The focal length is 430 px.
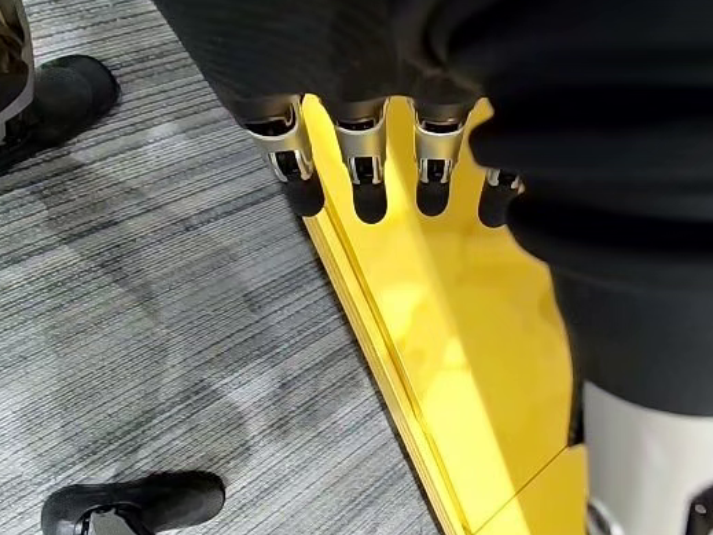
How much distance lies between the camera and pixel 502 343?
1.744 feet

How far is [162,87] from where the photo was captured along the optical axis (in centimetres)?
58.9

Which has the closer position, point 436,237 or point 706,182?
point 706,182

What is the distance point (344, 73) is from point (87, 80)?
0.572 meters

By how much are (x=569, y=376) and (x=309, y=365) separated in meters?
0.375

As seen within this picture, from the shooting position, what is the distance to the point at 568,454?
0.568m

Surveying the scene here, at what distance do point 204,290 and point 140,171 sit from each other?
0.164m

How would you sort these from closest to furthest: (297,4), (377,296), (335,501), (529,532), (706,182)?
1. (706,182)
2. (297,4)
3. (377,296)
4. (529,532)
5. (335,501)

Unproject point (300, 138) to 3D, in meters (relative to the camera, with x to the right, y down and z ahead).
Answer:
(-0.017, -0.040, 0.140)

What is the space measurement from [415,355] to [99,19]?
0.548m

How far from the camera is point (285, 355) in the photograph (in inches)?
24.51

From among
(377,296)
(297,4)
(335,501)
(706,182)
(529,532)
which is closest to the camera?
(706,182)

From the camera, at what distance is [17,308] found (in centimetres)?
51.9

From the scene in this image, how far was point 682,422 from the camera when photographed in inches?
2.25

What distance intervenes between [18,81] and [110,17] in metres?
0.289

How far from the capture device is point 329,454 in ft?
2.093

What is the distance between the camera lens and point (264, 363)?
0.611m

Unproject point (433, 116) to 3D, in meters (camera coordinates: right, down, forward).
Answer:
(0.024, -0.047, 0.138)

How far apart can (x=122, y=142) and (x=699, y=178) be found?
0.630 meters

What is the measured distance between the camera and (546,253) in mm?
62

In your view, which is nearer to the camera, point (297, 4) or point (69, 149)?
point (297, 4)

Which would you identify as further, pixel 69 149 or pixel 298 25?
pixel 69 149

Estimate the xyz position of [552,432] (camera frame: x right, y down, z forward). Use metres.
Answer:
(0.273, 0.229, 0.562)
